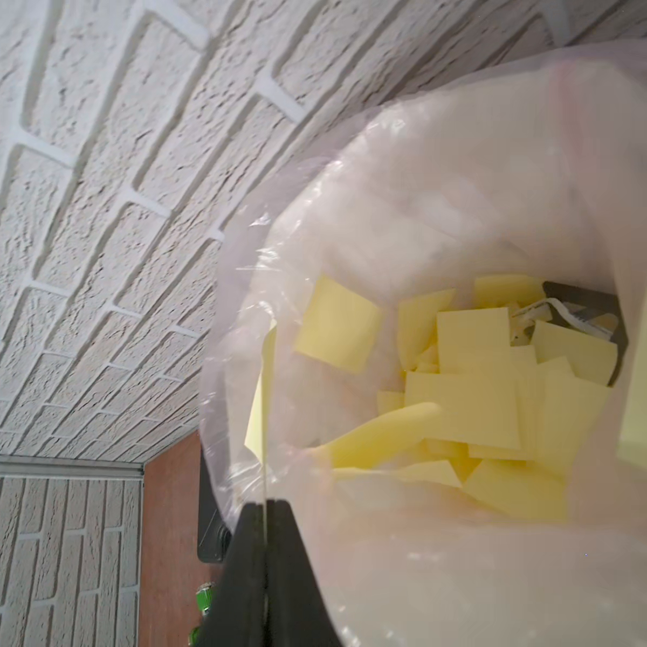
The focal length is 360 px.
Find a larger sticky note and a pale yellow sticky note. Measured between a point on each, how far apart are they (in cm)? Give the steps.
Larger sticky note: at (470, 331), depth ≈ 28.0 cm
Pale yellow sticky note: at (417, 311), depth ≈ 28.9 cm
Offset across the image ≈ 4.1 cm
Depth offset = 28.9 - 28.0 = 0.9 cm
Total distance = sqrt(offset across the image^2 + depth offset^2) = sqrt(4.1^2 + 0.9^2) = 4.2 cm
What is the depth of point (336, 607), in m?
0.140
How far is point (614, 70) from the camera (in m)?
0.112
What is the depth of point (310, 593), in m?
0.064
